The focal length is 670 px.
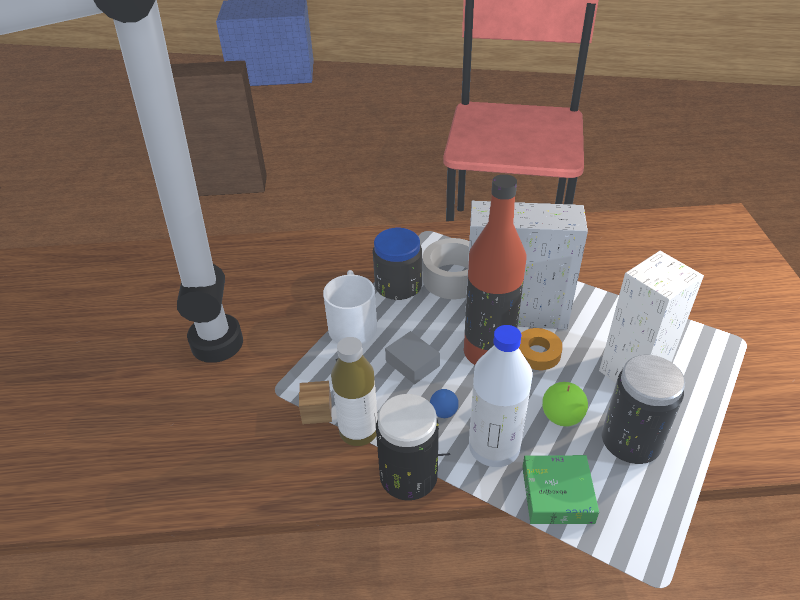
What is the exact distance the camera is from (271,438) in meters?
0.910

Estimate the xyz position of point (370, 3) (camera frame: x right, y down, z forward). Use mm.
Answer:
(-156, -1564, 3536)

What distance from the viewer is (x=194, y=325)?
3.362ft

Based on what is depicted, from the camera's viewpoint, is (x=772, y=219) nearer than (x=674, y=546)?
No

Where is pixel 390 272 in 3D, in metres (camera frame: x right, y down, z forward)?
(-0.015, -0.043, 1.059)

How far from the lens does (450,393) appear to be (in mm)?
911

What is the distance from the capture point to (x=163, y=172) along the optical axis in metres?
0.805

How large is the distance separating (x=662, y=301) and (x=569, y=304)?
19.7 cm

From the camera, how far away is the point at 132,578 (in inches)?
63.81

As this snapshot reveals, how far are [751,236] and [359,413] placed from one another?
81.3 cm

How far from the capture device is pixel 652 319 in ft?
2.793

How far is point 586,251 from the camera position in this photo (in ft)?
3.895

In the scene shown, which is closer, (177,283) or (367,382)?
(367,382)

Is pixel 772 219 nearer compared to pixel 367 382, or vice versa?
pixel 367 382

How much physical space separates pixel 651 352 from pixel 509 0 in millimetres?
1617

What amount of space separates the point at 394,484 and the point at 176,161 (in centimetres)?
46.7

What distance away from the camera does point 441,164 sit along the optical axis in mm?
2961

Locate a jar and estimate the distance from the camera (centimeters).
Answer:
(407, 446), 75.7 centimeters
